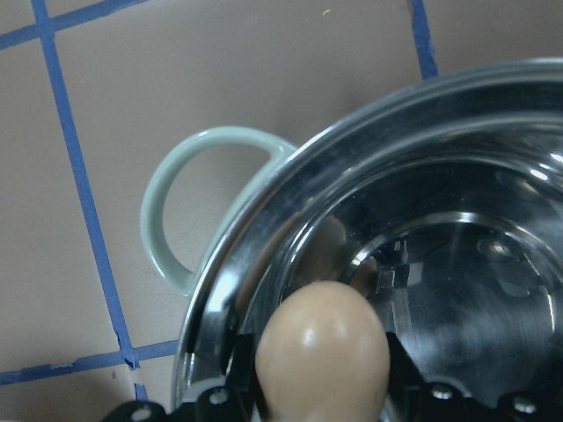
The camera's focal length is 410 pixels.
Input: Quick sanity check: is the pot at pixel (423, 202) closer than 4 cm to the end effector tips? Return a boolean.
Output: false
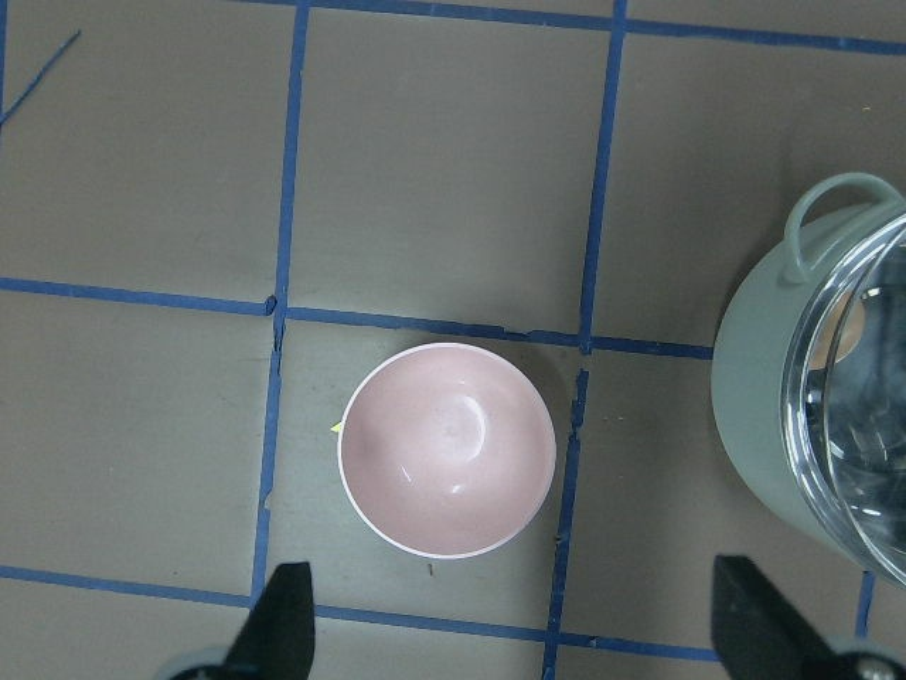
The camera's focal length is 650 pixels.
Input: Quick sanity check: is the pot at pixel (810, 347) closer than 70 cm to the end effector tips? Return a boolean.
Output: true
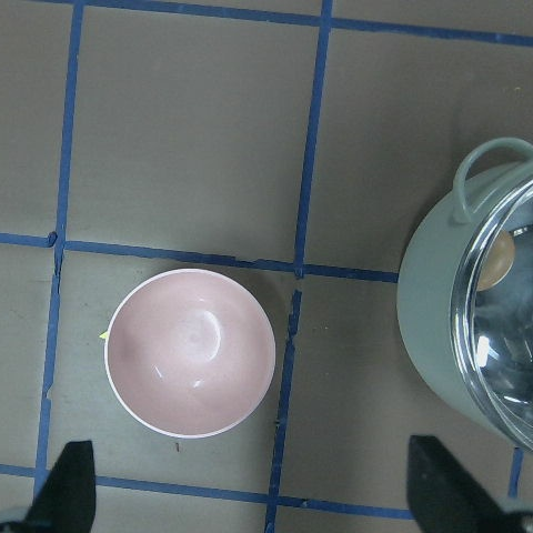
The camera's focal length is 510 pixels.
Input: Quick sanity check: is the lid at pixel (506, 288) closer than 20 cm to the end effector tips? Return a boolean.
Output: false
